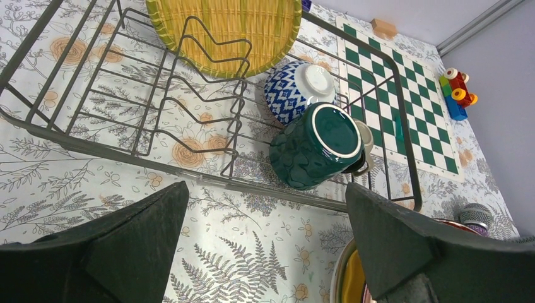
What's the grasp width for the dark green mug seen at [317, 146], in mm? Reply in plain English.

To fit around the dark green mug seen at [317, 146], the fingers should spread 77 millimeters.

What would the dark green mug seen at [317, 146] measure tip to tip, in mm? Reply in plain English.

The object referred to as the dark green mug seen at [317, 146] is roughly 114 millimeters long.

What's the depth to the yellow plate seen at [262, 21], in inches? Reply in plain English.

The z-distance from the camera to the yellow plate seen at [262, 21] is 13.2 inches.

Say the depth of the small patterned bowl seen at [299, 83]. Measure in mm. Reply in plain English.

The camera sees the small patterned bowl seen at [299, 83] at a depth of 367 millimeters.

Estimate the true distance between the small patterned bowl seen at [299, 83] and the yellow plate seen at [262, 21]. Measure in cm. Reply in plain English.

The small patterned bowl seen at [299, 83] and the yellow plate seen at [262, 21] sit about 9.1 centimeters from each other.

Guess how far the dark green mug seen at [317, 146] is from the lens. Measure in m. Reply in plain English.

In camera coordinates, the dark green mug seen at [317, 146] has a depth of 0.290 meters.

